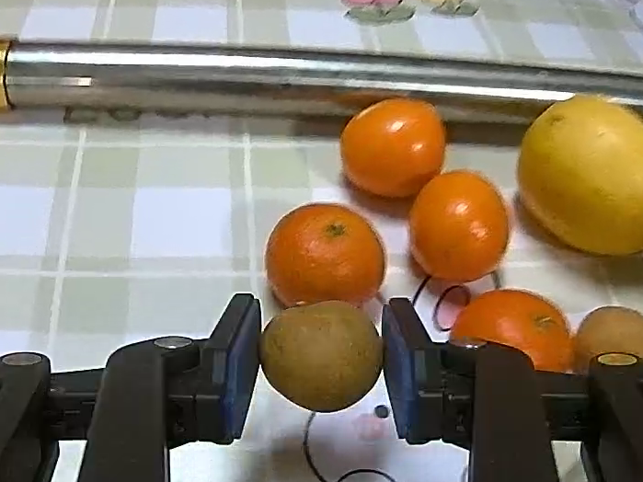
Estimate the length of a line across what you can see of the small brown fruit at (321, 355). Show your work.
Actual size ≈ 2.2 cm
Edges: (313, 304), (331, 412)
Apparent size = √((331 - 313)² + (412 - 304)²) = 109 px
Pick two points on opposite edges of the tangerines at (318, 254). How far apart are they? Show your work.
Actual size ≈ 3.6 cm
Edges: (265, 255), (385, 254)
Apparent size = √((385 - 265)² + (255 - 254)²) = 120 px
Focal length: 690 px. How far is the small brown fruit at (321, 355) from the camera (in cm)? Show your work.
Depth = focal length × actual size / apparent size = 690 × 2.2 / 109 = 13.9 cm
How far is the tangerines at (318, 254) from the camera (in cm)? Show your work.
Depth = focal length × actual size / apparent size = 690 × 3.6 / 120 = 20.7 cm
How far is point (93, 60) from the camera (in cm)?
24.8
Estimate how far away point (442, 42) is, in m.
0.325
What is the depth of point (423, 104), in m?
0.240
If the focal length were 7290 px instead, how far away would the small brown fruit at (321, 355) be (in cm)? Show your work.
Depth = focal length × actual size / apparent size = 7290 × 2.2 / 109 = 147.1 cm
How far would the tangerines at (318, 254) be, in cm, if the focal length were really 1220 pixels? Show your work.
Depth = focal length × actual size / apparent size = 1220 × 3.6 / 120 = 36.6 cm
